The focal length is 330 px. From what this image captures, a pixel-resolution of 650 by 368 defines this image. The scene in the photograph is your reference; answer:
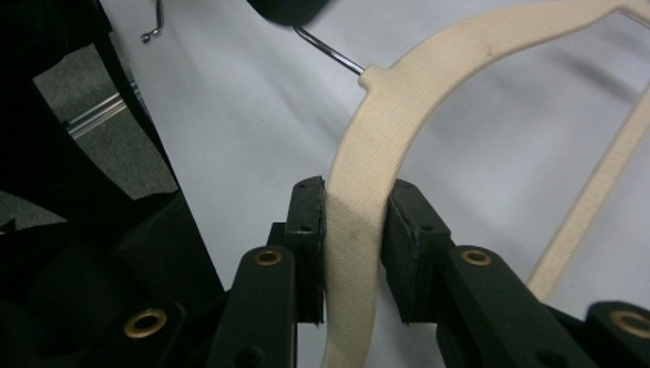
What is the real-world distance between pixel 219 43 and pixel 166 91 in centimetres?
3.9

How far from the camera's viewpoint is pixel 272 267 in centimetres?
6.4

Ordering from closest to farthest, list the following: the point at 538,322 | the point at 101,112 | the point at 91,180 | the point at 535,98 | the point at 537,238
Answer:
the point at 538,322 → the point at 537,238 → the point at 535,98 → the point at 91,180 → the point at 101,112

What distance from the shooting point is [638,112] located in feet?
0.389

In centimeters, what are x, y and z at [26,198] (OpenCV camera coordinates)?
(-30.1, 1.4, 33.4)

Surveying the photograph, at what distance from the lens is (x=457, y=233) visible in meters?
0.114

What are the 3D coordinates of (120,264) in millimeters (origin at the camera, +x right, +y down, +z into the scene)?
(-147, 57, 238)

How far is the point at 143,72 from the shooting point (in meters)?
0.183

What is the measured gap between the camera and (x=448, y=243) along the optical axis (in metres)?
0.069

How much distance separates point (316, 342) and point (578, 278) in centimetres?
8.0

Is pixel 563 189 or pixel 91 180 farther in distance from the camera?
pixel 91 180

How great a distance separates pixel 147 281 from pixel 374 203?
211mm

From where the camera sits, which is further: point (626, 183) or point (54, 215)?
point (54, 215)

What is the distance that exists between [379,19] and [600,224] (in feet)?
0.417

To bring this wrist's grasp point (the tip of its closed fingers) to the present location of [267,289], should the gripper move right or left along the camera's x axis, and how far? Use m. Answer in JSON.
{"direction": "left", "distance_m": 0.019}

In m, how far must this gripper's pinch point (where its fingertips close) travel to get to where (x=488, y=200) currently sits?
0.049

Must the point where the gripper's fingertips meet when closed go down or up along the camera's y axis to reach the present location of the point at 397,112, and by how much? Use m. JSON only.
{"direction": "up", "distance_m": 0.028}

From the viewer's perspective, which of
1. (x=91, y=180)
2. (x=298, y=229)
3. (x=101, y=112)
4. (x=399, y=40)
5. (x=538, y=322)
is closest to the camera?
(x=538, y=322)

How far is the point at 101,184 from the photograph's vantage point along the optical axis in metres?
0.356

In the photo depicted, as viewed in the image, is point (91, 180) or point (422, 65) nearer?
point (422, 65)

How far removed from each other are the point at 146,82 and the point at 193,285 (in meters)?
0.138

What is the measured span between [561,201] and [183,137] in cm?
15.7

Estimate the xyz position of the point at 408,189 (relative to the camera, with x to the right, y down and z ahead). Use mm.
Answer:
(23, 1, 89)

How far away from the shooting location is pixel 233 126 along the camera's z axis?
0.154m

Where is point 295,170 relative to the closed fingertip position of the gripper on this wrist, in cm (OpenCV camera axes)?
(-2.1, -1.4, 2.5)

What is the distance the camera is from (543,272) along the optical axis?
93 mm

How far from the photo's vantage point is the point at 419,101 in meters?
0.090
